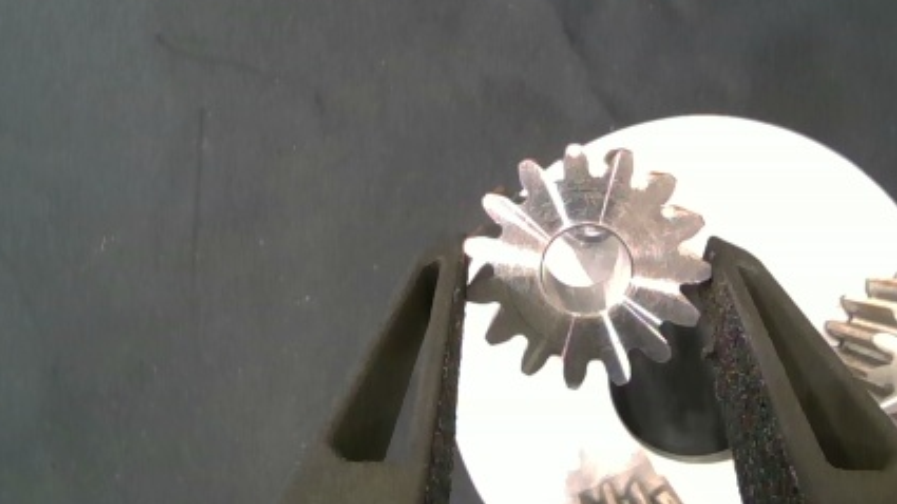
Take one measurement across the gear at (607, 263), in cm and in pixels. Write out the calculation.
Physical size: about 3.4 cm
Edge pixels: (480, 274), (694, 256)
Apparent size = sqrt((694 - 480)^2 + (274 - 256)^2) = 215 px
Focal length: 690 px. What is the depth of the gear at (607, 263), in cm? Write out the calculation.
Depth = focal length * physical size / apparent size = 690 * 3.4 / 215 = 10.9 cm
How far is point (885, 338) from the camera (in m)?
0.162
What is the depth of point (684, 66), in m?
0.188
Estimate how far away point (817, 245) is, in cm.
18.4
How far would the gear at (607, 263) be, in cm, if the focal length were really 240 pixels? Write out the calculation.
Depth = focal length * physical size / apparent size = 240 * 3.4 / 215 = 3.8 cm
